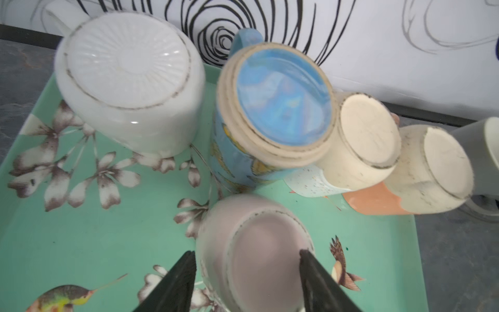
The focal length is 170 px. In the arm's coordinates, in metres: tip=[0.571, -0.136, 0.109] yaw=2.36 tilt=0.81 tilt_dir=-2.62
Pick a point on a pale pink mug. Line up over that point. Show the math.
Pale pink mug: at (256, 257)
Spot straight below the gripper: (247, 256)
Gap right in the image ~ 0.004 m
Gap up in the image ~ 0.001 m
Image right, in the arm's axes = (cos(yaw), sin(yaw)) = (cos(2.36), sin(2.36)) = (-0.710, 0.704)
Image up, in the arm's axes = (-sin(yaw), cos(yaw)) = (-0.704, -0.710)
Move = gap right * image right + gap up * image up = 0.004 * (-0.710, 0.704) + 0.001 * (-0.704, -0.710) = (-0.004, 0.002) m
New position = tip + move = (0.571, -0.136) + (-0.004, 0.002) = (0.567, -0.134) m
Length of the move = sqrt((-0.004)**2 + 0.002**2) = 0.004 m
Lined up to begin with (within 0.02 m)? 0.004 < 0.02, so yes
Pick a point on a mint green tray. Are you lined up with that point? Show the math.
Mint green tray: at (81, 242)
Spot straight below the gripper: (247, 256)
Gap right in the image ~ -0.123 m
Gap up in the image ~ -0.001 m
Image right, in the arm's axes = (cos(yaw), sin(yaw)) = (cos(2.36), sin(2.36)) = (-0.710, 0.704)
Image up, in the arm's axes = (-sin(yaw), cos(yaw)) = (-0.704, -0.710)
Move = gap right * image right + gap up * image up = -0.123 * (-0.710, 0.704) + (-0.001) * (-0.704, -0.710) = (0.088, -0.086) m
New position = tip + move = (0.571, -0.136) + (0.088, -0.086) = (0.659, -0.222) m
Length of the move = sqrt(0.088**2 + (-0.086)**2) = 0.123 m
Lined up (within 0.02 m)? 0.123 >= 0.02, so no
